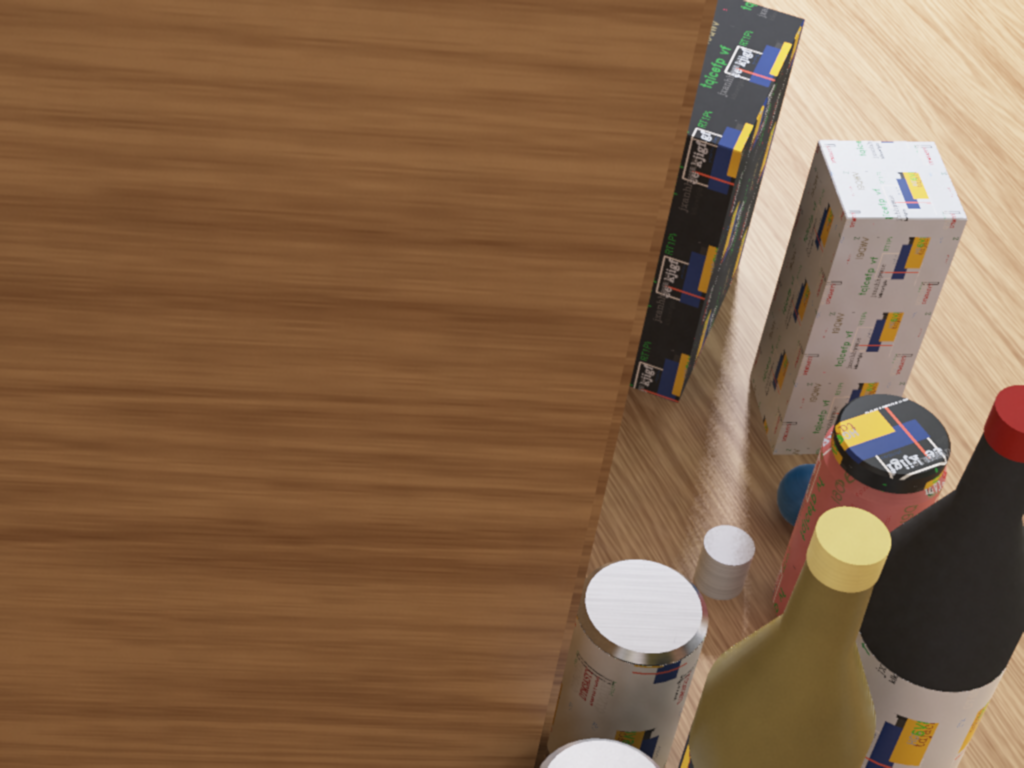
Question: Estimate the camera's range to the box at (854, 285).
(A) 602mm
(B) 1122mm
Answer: (B)

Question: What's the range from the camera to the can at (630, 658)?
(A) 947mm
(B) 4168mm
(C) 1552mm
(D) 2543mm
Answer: (A)

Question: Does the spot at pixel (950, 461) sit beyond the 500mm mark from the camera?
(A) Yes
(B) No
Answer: (A)

